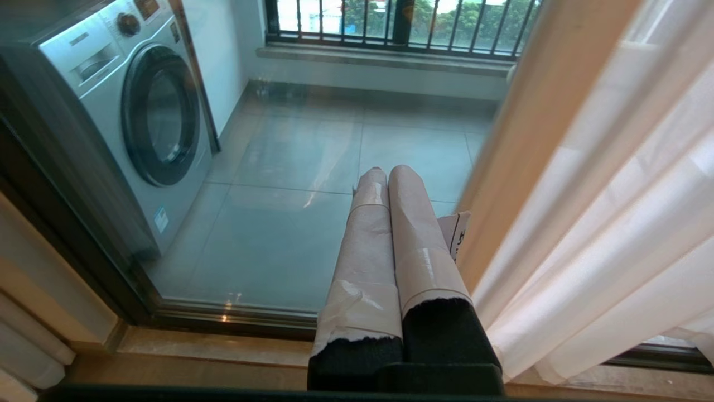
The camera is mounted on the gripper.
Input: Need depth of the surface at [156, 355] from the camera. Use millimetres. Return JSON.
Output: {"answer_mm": 1030}
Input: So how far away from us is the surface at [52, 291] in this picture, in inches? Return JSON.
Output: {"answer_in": 31.0}
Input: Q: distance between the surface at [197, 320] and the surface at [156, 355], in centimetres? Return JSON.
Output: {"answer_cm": 14.1}
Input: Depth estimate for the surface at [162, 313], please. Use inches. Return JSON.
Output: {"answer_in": 41.8}
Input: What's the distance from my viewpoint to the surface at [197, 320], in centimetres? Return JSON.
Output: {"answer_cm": 107.1}
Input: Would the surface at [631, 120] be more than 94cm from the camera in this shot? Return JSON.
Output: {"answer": false}
